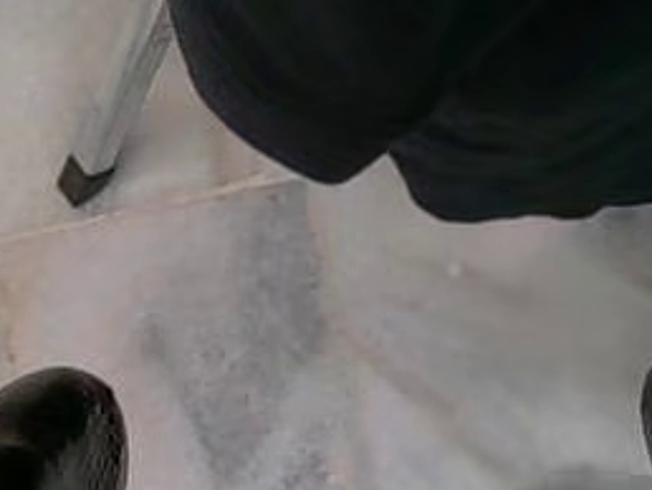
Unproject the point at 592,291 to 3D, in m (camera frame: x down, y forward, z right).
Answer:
(0.032, 0.676, 0.170)

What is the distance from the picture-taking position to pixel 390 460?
0.652m

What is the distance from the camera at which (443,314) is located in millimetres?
670

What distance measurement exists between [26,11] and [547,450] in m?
0.454

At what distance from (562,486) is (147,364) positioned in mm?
276

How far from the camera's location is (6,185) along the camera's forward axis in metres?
0.678

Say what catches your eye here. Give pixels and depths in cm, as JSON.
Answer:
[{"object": "rack", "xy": [112, 102], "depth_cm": 64.1}]

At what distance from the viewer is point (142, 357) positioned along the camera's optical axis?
658 mm

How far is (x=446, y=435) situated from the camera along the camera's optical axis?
0.656 m

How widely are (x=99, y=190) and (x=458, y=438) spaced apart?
0.285 m

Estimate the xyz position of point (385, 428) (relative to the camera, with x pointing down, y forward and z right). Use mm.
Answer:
(118, 656, 38)

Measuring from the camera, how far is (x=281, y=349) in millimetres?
662

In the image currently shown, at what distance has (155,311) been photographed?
66.4cm

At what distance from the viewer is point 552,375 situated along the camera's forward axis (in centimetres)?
66.6

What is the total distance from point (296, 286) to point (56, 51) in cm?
23.0
